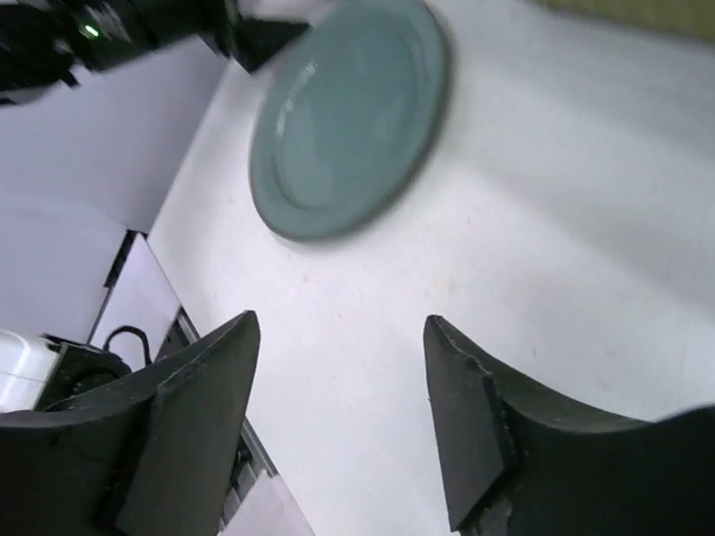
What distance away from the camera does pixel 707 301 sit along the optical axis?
20.3 cm

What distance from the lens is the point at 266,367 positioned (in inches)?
15.92

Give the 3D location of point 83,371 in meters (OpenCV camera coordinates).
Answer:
(-0.221, 0.083, 0.365)

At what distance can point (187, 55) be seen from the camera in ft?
1.95

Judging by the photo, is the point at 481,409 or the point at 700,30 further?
the point at 700,30

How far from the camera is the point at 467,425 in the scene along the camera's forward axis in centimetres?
9.1

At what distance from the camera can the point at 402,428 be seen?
0.968ft

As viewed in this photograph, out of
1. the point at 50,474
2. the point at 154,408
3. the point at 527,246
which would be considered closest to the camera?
the point at 50,474

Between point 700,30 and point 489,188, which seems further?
point 489,188

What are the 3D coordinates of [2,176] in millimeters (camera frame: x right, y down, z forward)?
(-425, -110, 545)

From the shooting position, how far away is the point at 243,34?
17.00 inches

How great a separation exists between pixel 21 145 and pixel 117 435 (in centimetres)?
62.4

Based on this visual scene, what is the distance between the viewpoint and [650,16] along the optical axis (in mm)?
219

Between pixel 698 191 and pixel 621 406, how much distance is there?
10.9 centimetres

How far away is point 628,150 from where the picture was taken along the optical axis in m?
0.24

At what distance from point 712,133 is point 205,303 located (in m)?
0.45

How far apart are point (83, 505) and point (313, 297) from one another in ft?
1.06

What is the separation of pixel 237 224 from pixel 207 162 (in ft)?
0.44

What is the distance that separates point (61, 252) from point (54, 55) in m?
0.37

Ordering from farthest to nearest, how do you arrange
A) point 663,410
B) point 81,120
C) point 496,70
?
point 81,120
point 496,70
point 663,410

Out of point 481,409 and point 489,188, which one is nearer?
point 481,409

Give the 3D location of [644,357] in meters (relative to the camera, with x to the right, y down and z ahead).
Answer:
(0.137, 0.043, 0.215)

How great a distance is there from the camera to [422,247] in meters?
0.32
